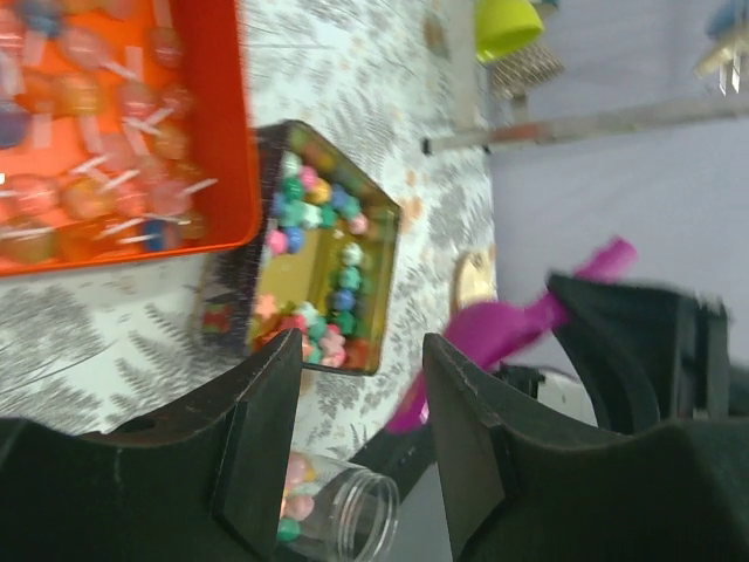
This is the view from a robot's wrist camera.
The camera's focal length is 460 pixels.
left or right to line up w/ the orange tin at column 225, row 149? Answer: left
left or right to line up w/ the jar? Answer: left
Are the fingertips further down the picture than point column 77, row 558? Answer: no
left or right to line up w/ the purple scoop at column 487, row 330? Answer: right
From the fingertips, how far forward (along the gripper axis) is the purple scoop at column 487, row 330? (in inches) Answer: 3.1
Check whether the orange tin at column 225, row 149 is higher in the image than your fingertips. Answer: yes
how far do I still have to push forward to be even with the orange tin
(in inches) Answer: 6.6
